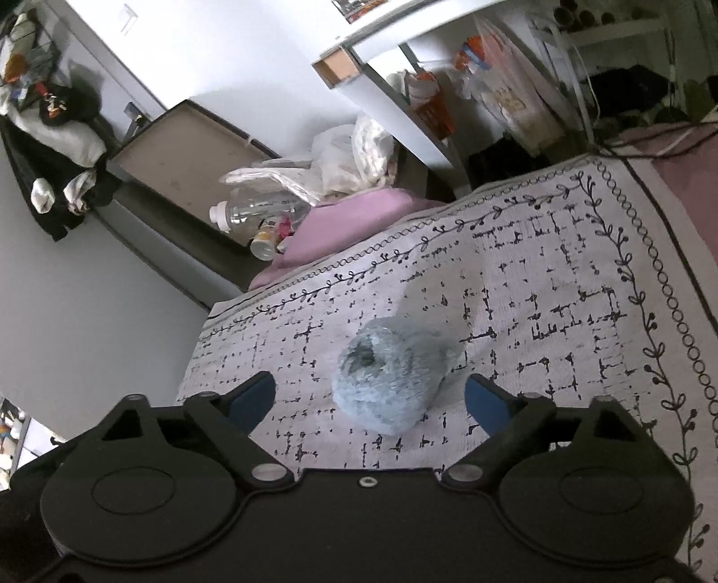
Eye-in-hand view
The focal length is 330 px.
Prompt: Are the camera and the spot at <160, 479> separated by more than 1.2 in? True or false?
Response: true

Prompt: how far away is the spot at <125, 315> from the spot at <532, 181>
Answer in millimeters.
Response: The distance is about 1509 mm.

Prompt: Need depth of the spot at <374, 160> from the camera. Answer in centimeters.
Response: It's 53.4 cm away.

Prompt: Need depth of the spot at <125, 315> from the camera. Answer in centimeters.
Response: Depth: 117.0 cm.

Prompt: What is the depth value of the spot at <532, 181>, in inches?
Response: I'd estimate 11.8 in.

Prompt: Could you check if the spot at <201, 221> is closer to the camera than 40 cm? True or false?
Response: false

